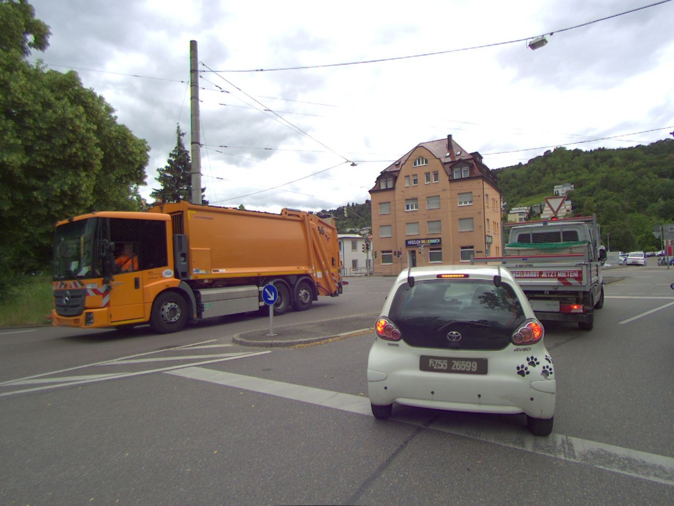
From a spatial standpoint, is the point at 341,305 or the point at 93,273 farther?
the point at 341,305

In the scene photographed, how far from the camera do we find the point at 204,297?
36.2 ft

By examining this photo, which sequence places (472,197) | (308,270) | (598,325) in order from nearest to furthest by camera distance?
(598,325) → (308,270) → (472,197)

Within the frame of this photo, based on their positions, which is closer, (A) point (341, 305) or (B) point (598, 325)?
(B) point (598, 325)

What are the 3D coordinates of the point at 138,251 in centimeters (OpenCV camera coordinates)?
(-482, -5, 992)

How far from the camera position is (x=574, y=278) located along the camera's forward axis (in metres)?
7.77

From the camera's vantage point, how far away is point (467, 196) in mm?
53954

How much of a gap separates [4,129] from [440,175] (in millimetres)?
49020

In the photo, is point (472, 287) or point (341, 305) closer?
point (472, 287)

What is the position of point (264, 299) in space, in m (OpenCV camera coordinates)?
(-1.52, 0.93, 8.58)

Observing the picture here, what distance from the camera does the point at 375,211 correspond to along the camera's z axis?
5995 cm

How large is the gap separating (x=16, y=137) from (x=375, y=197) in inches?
1905

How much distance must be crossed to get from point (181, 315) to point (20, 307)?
27.6 ft

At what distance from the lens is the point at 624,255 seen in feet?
193

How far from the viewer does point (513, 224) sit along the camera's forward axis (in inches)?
433

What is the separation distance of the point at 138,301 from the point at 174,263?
4.07 ft

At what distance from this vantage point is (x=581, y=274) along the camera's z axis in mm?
7671

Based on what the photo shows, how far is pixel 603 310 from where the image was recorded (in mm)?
10536

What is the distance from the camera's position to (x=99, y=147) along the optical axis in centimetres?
1752

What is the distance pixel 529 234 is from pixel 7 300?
1789 centimetres

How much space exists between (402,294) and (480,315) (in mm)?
708

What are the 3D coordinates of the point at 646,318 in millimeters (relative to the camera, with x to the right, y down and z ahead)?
(6799, 1395, 9349)

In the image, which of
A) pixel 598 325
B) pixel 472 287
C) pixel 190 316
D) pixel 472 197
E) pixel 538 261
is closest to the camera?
pixel 472 287
